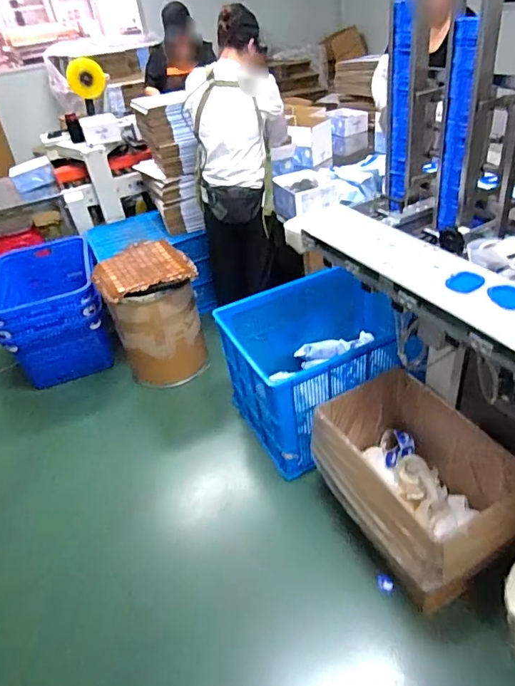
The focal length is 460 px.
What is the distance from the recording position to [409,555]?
1.22 m

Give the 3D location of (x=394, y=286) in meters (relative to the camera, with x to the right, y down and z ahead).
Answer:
(0.313, -0.131, 1.044)

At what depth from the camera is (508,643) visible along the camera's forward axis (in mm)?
1214

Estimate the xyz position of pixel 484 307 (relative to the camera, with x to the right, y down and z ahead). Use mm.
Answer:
(452, -72, 903)

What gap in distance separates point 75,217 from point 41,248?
31.8 cm

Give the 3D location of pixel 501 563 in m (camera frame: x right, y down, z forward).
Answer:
(0.656, 0.591, 1.241)

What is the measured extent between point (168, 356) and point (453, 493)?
1323mm

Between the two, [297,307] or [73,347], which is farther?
[73,347]

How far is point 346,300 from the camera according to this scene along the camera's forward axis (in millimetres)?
2099

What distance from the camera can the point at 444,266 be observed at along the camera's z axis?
103.1cm

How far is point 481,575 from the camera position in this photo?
1.27 meters

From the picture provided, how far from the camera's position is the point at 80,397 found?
7.701 feet

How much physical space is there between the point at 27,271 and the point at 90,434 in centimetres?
92.9

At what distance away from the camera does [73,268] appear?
2.54 metres

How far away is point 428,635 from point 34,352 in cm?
193.0

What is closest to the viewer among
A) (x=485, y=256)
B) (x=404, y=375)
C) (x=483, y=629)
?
(x=485, y=256)

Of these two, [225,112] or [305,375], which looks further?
[225,112]

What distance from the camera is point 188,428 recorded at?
87.97 inches

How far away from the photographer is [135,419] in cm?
229.2

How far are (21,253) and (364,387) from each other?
1926mm

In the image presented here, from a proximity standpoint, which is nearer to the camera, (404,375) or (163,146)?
(404,375)

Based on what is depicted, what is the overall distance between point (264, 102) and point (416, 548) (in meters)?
1.73

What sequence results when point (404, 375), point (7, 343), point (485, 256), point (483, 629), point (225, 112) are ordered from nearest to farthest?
point (485, 256)
point (483, 629)
point (404, 375)
point (225, 112)
point (7, 343)
